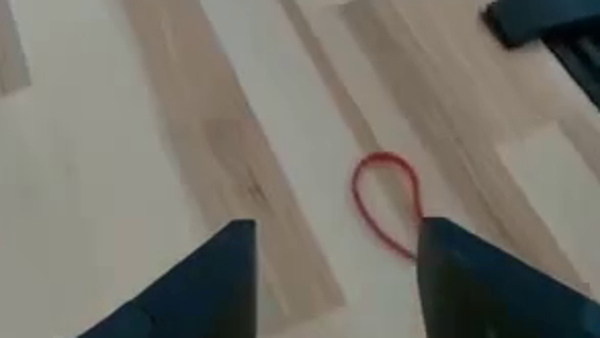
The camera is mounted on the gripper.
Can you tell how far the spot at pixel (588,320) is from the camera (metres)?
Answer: Approximately 0.072 metres.
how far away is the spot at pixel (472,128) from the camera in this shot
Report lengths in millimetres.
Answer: Approximately 294 millimetres.
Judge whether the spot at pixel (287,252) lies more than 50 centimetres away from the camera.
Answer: No.
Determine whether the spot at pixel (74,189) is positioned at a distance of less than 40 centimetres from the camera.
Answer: Yes.
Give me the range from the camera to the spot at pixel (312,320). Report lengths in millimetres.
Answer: Approximately 253 millimetres.
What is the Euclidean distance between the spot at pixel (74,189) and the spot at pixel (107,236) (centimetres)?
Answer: Approximately 2.8 centimetres.
